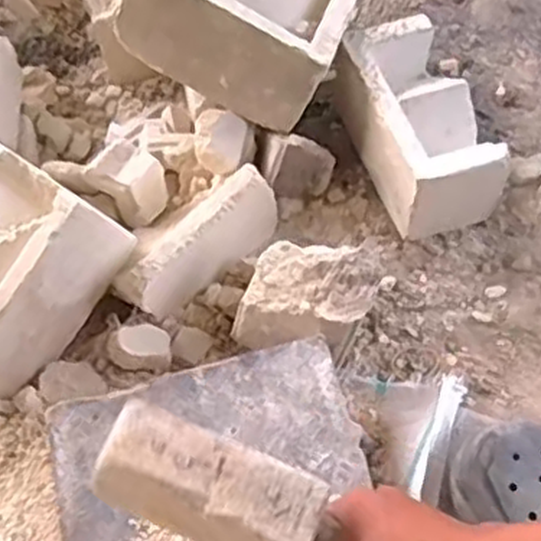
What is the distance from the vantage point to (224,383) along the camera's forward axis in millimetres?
676

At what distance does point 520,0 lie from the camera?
98.1 cm

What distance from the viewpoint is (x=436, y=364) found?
0.750 meters

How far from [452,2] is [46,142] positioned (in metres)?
0.489

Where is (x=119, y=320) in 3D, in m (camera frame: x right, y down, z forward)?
(-0.144, 0.050, 0.777)

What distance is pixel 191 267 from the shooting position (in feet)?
2.509

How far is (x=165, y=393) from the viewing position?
673 millimetres

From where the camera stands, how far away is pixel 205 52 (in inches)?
31.30

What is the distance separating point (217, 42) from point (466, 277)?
32.9 centimetres

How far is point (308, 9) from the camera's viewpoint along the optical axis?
840 mm

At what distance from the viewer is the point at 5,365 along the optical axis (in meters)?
0.709

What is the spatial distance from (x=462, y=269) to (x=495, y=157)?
115 mm

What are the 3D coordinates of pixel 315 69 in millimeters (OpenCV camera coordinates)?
(42, -186, 784)

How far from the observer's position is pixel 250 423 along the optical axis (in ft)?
2.152

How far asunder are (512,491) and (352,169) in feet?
1.297

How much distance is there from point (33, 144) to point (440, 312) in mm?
481

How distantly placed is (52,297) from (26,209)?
91mm

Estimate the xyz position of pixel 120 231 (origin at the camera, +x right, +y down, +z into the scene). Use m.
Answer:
(-0.136, -0.034, 0.747)
